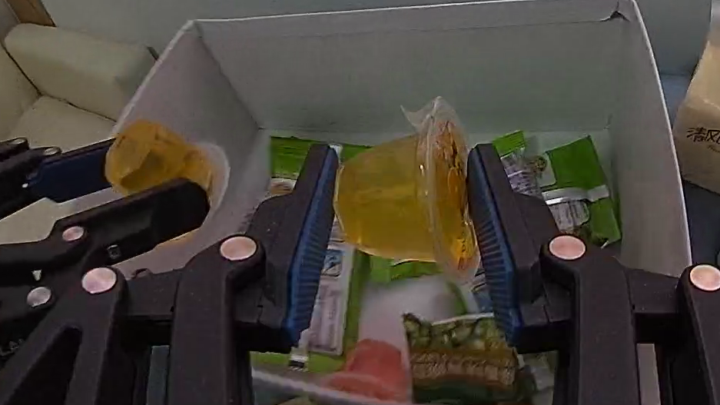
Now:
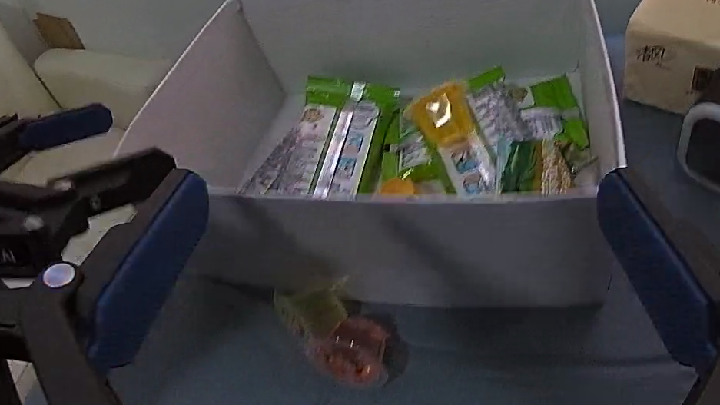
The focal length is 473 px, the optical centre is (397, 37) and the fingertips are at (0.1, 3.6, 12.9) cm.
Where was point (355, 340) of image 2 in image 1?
out of view
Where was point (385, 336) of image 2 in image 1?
out of view
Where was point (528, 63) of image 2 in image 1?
[551, 121]
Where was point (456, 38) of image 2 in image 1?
[468, 89]
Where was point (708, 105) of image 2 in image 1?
out of view
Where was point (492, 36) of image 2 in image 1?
[515, 87]
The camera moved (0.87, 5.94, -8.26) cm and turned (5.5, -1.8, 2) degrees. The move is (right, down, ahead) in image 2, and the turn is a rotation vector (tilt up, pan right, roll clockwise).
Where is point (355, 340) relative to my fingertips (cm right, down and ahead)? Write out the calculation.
Match in image 1: out of view, so can't triangulate
Depth by eye ≈ 21.9 cm
Right of the camera ≈ -2.3 cm
Down from the camera ≈ 16.5 cm
From the fingertips = (right, down, depth) - fingertips = (-2.3, 16.5, 21.9) - (0.1, 3.6, 12.9) = (-2.4, 12.9, 9.0) cm
Would the fingertips close on that exact spot? no
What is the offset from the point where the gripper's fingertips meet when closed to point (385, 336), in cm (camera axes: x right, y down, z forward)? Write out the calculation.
Match in image 1: out of view, so can't triangulate
Depth by eye ≈ 23.1 cm
Right of the camera ≈ -0.7 cm
Down from the camera ≈ 17.0 cm
From the fingertips = (right, down, depth) - fingertips = (-0.7, 17.0, 23.1) - (0.1, 3.6, 12.9) = (-0.8, 13.4, 10.2) cm
Would the fingertips close on that exact spot? no
